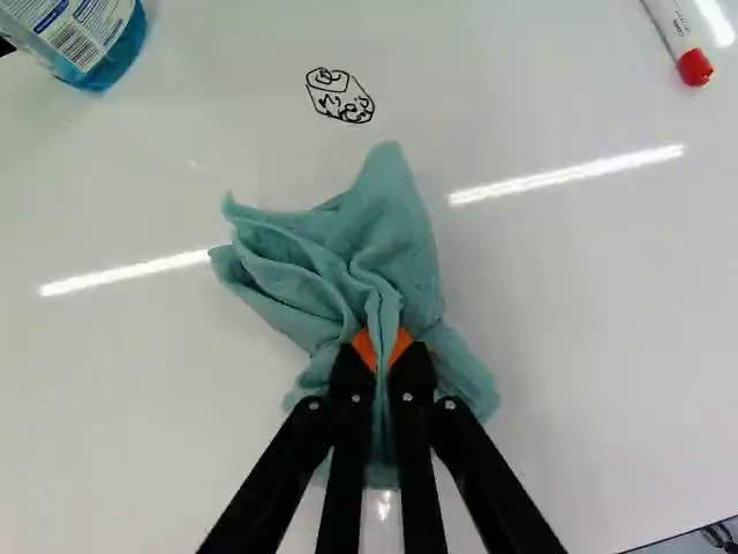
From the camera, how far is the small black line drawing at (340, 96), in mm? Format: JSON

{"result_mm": 250}

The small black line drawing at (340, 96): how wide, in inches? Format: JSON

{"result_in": 2.6}

